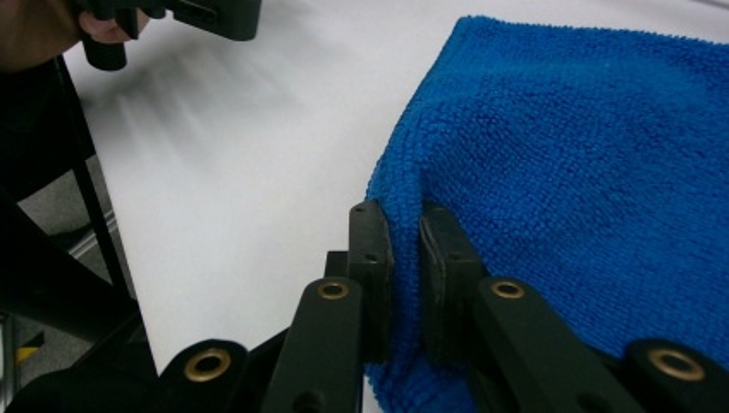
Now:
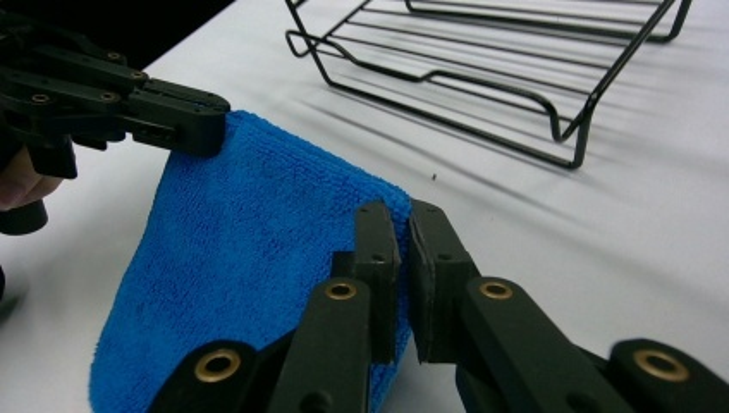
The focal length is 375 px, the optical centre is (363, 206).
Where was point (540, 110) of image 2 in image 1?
out of view
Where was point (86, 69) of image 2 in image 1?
moved
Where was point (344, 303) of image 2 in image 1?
on the gripper
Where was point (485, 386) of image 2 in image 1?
on the gripper
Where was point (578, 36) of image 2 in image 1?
out of view
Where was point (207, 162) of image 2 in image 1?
moved
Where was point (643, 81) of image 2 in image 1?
out of view
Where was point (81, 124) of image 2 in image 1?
moved
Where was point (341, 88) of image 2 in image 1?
out of view
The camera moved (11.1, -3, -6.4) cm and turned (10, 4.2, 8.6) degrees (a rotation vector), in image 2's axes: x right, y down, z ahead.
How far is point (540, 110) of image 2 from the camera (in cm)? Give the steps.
Match in image 1: out of view, so can't triangulate
Depth by eye ≈ 21.4 cm
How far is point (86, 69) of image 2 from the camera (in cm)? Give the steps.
Match in image 1: it moved, so can't triangulate
Depth by eye ≈ 17.7 cm
